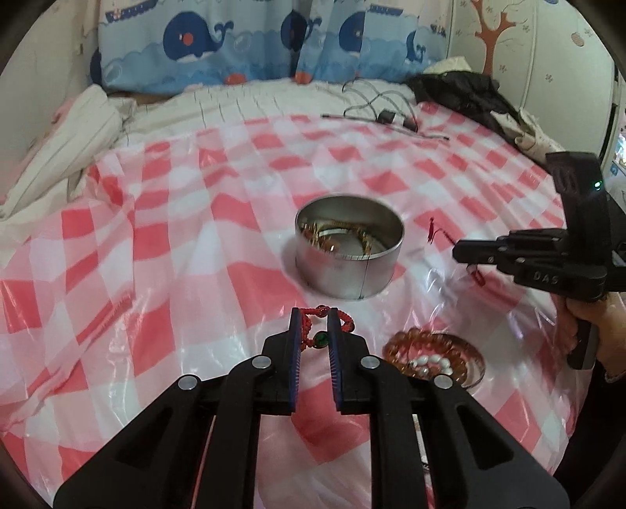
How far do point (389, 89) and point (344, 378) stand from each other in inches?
42.80

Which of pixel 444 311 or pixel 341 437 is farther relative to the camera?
pixel 444 311

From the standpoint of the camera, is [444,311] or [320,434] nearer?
[320,434]

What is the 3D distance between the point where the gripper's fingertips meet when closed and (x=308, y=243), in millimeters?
70

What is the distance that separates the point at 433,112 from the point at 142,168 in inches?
33.79

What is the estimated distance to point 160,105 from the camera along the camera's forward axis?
0.588 m

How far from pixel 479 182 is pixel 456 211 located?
132 mm

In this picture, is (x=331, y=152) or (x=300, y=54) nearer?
(x=331, y=152)

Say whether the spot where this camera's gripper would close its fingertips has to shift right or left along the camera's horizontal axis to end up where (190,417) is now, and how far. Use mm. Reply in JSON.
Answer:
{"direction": "left", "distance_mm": 33}

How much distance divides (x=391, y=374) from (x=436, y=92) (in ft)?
3.071

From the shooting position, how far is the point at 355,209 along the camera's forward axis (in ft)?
0.818

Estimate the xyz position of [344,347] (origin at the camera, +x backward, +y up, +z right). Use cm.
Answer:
(-8.8, -3.6, 1.3)

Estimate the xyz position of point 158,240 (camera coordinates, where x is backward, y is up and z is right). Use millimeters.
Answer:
(-212, 15, -158)

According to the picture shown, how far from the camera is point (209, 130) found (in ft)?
1.384

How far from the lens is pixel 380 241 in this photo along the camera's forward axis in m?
0.246

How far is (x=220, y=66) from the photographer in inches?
26.84

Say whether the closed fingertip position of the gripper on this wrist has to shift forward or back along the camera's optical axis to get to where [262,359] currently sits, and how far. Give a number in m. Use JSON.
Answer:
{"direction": "back", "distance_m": 0.054}

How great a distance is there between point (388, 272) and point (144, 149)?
1.625ft

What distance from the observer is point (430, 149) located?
43.6 cm

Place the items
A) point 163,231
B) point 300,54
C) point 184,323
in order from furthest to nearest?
point 300,54 → point 163,231 → point 184,323

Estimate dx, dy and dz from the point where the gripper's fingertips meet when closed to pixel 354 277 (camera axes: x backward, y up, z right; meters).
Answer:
(-0.058, 0.017, 0.034)

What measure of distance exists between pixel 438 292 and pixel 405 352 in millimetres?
76

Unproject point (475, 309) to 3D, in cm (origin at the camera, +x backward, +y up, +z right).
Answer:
(-19.5, -5.4, 16.3)

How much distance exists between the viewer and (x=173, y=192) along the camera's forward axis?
29.9 cm

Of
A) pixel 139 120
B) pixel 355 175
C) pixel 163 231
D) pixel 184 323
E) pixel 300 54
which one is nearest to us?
pixel 184 323

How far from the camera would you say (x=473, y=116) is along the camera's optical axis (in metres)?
0.558

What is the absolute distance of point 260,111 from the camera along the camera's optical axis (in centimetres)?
58.3
